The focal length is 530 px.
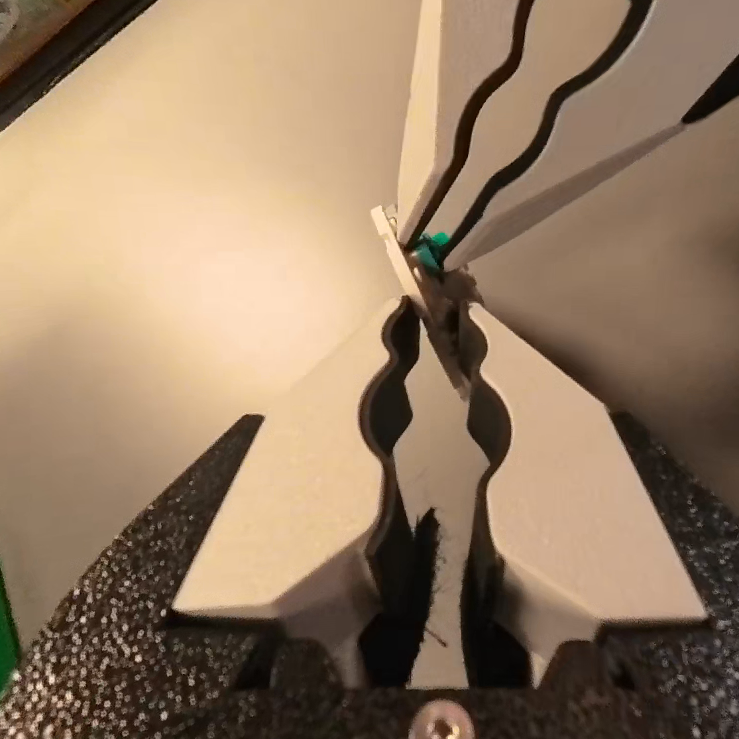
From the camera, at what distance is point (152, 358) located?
23.7cm

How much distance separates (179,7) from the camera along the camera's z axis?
1.068 ft

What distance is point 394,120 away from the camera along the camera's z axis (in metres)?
0.237

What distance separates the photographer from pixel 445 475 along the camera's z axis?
0.174 metres

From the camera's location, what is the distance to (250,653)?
6.2 centimetres

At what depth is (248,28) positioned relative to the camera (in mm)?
297

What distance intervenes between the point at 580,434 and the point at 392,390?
0.118 ft

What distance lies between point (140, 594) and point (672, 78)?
4.98 inches

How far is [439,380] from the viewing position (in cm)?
18.6

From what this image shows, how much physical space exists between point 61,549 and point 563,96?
229 mm

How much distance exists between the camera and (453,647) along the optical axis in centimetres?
15.5

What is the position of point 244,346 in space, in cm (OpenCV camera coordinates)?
(-4.8, -0.9, 22.2)

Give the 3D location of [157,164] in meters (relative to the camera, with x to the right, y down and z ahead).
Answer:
(-0.103, -0.102, 0.281)

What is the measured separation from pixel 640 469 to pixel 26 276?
11.75 inches

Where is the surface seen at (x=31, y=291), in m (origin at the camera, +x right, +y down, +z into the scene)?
(-0.159, -0.038, 0.280)

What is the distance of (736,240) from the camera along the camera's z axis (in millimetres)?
164
